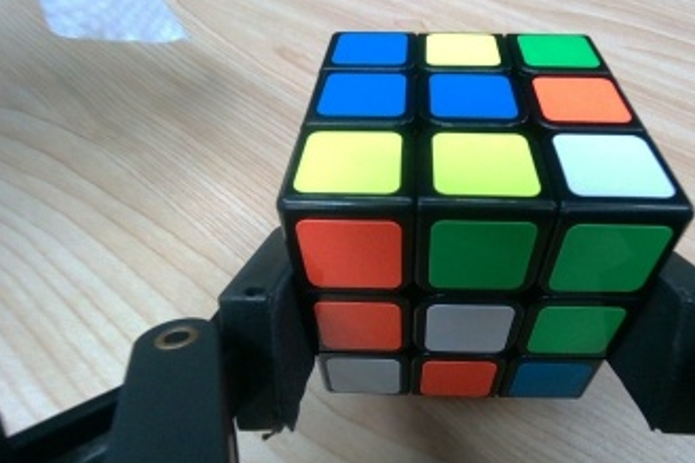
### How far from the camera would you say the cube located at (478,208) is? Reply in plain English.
The camera sees the cube located at (478,208) at a depth of 5.6cm.

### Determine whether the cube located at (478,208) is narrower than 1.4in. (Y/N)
N

